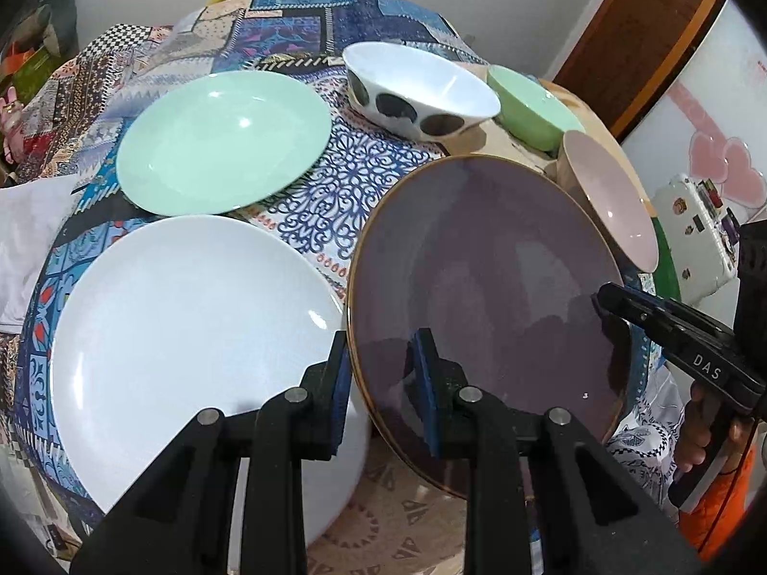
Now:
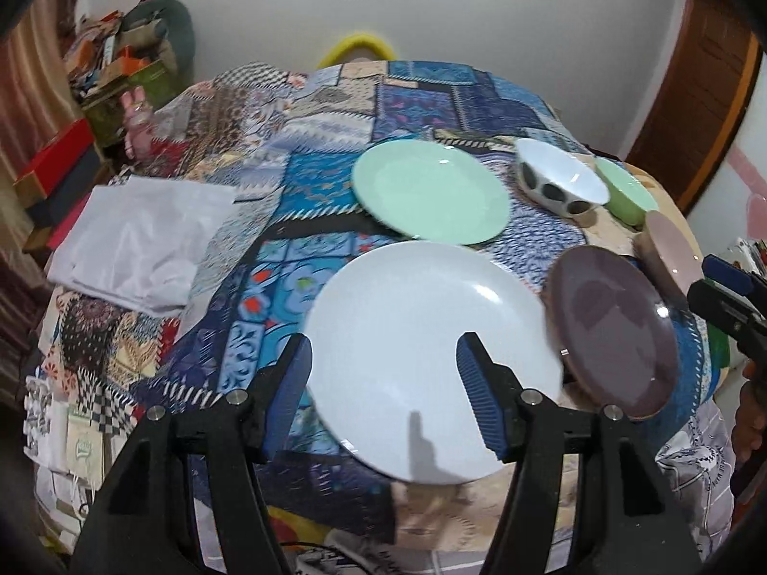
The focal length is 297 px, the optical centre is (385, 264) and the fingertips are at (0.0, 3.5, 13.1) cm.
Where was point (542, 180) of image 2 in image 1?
[375, 90]
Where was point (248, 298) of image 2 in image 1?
[38, 324]
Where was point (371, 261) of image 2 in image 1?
[104, 264]
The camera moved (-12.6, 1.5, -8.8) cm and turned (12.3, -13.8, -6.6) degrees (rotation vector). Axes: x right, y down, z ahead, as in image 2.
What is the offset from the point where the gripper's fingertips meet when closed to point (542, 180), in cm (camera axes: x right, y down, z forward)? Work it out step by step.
Match in image 1: (375, 90)
Lens distortion: too large to triangulate
Depth by eye: about 29.0 cm
Right of the camera: about 17.6 cm
Down from the camera: about -9.4 cm
From the fingertips = (right, down, depth) - fingertips = (17.6, -9.4, 29.0) - (0.0, 3.5, 13.1) = (17.6, -12.9, 15.9) cm
Between the fingers? no
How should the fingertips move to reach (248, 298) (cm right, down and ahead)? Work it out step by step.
Match in image 1: (38, 324)
Lens distortion: too large to triangulate
Depth by eye: about 23.7 cm
Right of the camera: about -11.9 cm
Down from the camera: about 2.9 cm
From the fingertips = (right, down, depth) - fingertips = (-11.9, 2.9, 23.7) - (0.0, 3.5, 13.1) = (-11.9, -0.6, 10.6) cm
Between the fingers? no
